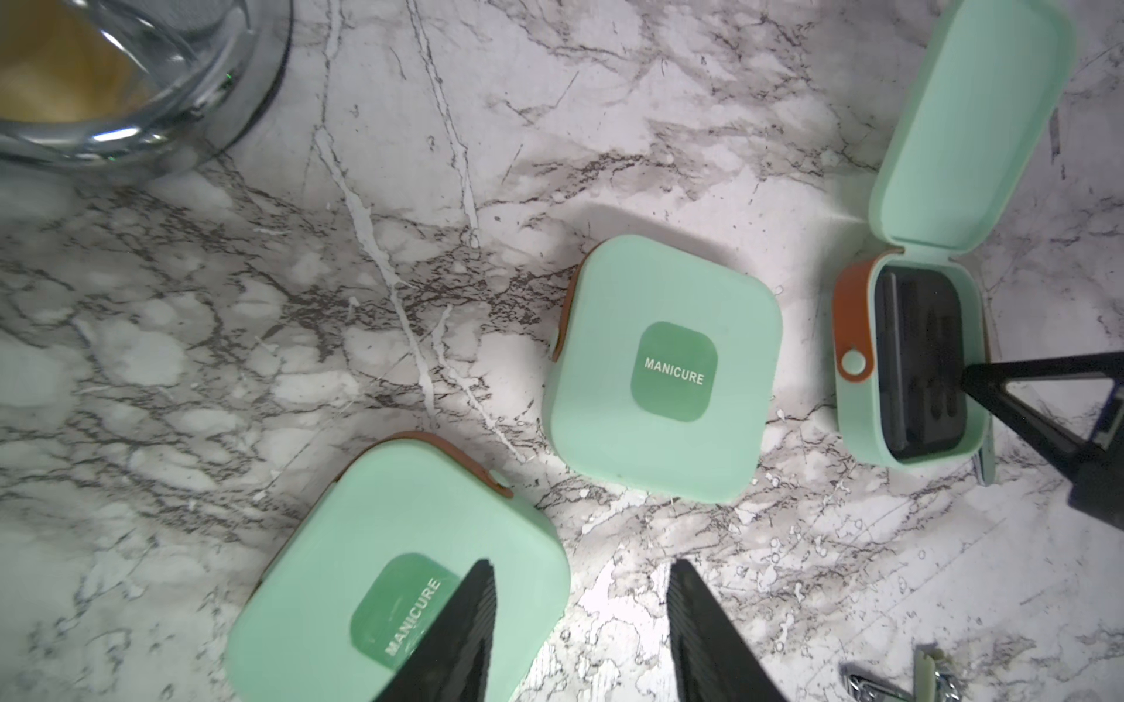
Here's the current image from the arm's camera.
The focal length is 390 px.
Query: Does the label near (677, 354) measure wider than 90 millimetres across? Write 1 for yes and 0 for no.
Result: 0
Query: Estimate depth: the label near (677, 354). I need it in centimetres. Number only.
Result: 18
